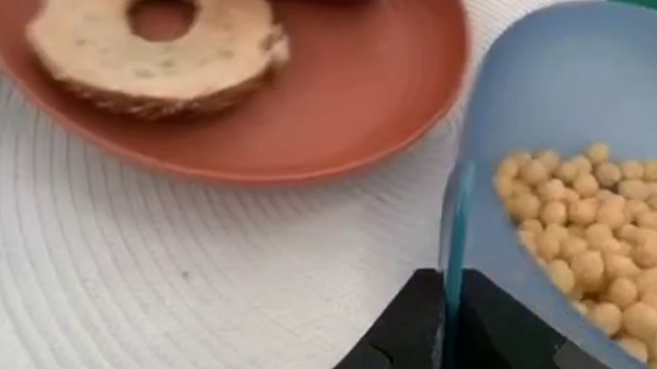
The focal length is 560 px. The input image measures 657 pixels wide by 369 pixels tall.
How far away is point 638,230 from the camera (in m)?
0.22

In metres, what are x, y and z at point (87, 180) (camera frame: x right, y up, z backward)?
(-0.090, 0.002, -0.221)

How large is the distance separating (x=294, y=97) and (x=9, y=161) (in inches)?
4.43

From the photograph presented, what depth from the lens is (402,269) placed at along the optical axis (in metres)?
0.22

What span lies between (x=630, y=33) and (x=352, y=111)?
0.427 ft

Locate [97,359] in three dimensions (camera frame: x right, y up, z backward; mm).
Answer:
(-73, -56, -185)

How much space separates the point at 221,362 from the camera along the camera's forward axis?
0.19 meters

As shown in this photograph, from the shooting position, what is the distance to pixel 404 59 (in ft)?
0.93

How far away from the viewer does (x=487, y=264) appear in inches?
6.17

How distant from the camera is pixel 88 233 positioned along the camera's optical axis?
209mm

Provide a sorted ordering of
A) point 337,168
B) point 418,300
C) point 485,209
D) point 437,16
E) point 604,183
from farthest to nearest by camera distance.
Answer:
point 437,16 > point 604,183 > point 337,168 > point 485,209 > point 418,300

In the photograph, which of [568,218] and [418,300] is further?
[568,218]

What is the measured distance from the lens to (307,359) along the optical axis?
0.645ft

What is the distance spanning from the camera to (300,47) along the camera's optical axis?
27.3 centimetres

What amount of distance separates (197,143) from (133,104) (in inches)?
1.04

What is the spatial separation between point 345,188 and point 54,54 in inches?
4.76

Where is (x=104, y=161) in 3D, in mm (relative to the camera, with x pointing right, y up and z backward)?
(-86, 9, -227)

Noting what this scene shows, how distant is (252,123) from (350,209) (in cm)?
5.4

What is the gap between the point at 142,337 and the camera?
192 mm

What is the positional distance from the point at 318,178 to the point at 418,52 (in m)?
0.12

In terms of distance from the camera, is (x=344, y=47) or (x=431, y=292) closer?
(x=431, y=292)

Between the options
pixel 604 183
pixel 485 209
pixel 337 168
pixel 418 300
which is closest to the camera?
pixel 418 300
